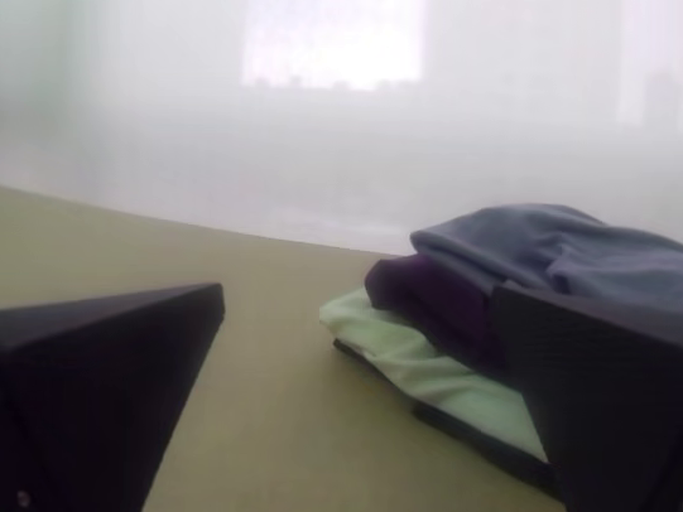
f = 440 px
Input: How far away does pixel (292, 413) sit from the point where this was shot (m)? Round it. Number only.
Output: 0.28
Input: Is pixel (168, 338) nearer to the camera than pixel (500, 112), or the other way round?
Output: pixel (168, 338)
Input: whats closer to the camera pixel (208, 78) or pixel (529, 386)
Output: pixel (529, 386)
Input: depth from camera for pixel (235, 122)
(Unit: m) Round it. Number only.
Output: 0.69
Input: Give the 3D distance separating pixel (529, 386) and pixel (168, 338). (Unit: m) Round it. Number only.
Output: 0.08
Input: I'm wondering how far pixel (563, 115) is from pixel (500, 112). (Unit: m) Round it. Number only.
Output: 0.10
